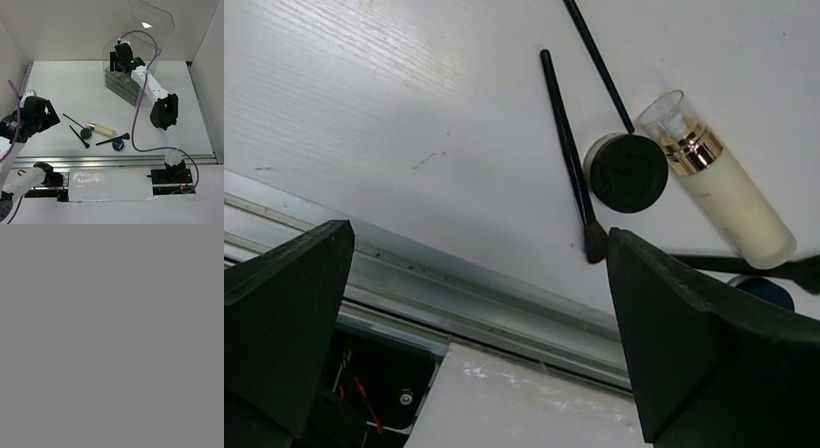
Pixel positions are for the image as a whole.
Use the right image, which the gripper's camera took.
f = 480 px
Tell me how wide the jar at pixel 629,174 is. [m] 0.066 metres.
Not the pixel distance, the real one: how far is the jar at pixel 629,174 from the tube at pixel 728,201 (m)? 0.084 metres.
So how far away from us is the brushes at pixel 580,20 in this picture (m)? 0.367 metres.
